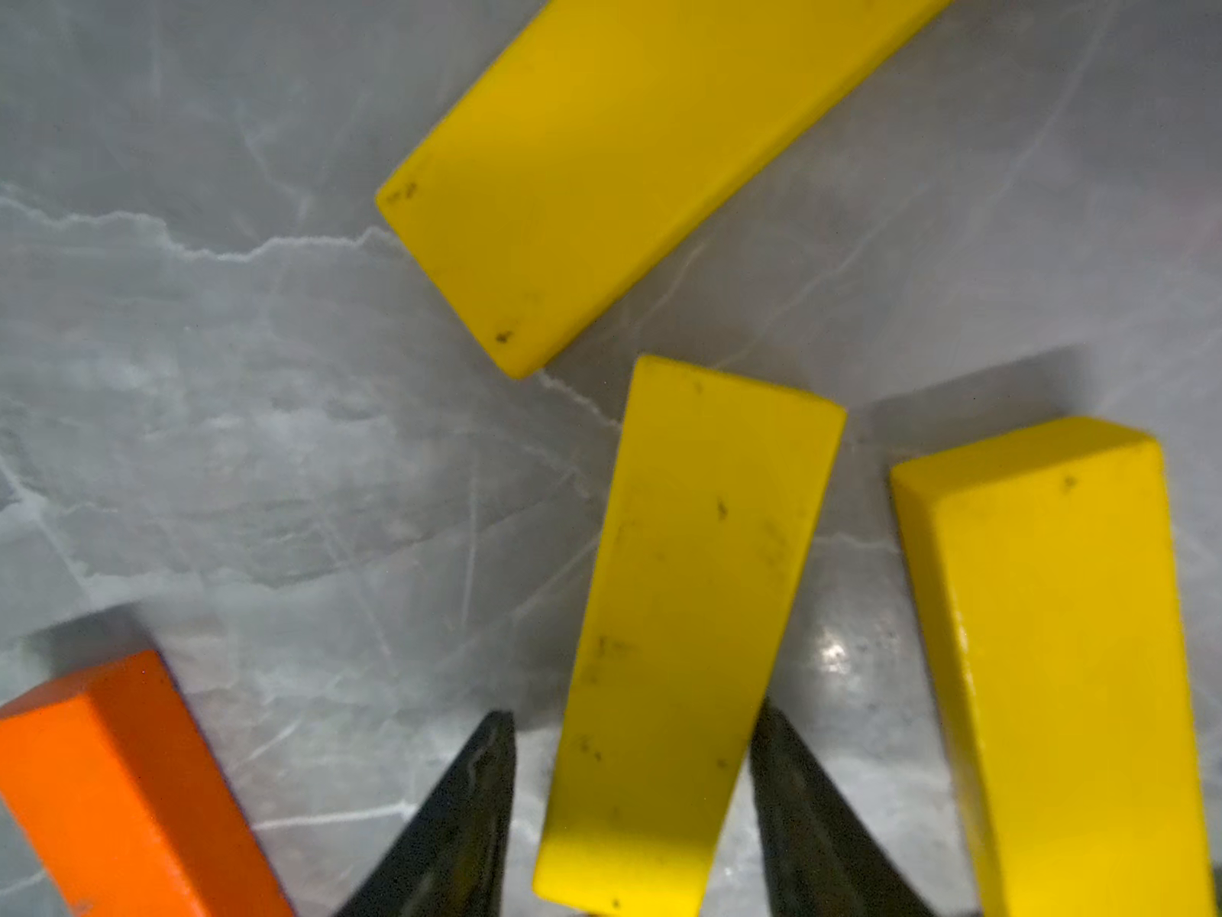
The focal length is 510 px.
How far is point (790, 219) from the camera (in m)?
0.078
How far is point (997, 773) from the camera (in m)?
0.078
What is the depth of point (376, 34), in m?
0.078
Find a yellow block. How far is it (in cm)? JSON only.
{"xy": [728, 444], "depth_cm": 7.3}
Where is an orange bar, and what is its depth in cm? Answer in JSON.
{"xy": [98, 759], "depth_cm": 9.4}
